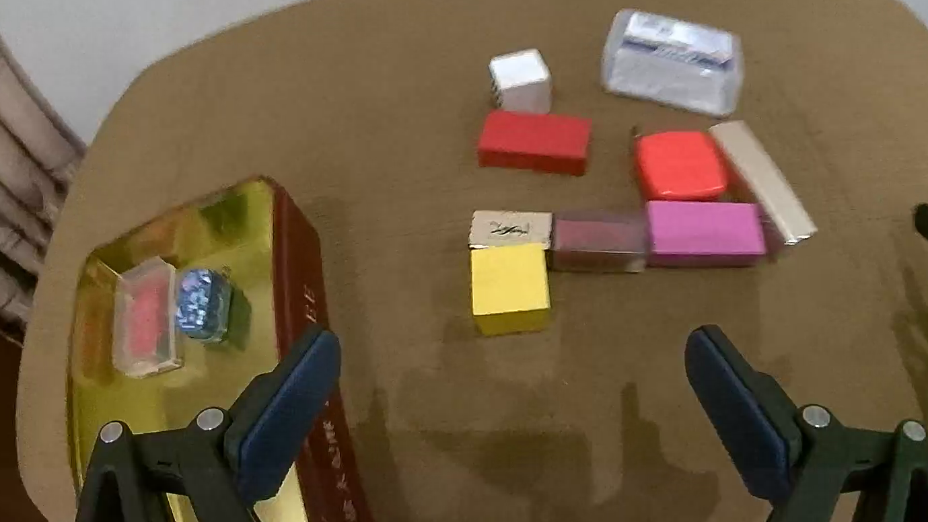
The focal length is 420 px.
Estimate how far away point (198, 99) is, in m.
0.316
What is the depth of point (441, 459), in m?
0.150
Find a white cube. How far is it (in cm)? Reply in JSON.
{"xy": [518, 75], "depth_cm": 22.4}
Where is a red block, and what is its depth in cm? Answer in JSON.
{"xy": [541, 142], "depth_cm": 21.7}
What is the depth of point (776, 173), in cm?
19.4
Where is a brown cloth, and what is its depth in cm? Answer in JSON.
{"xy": [552, 476], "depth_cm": 14.3}
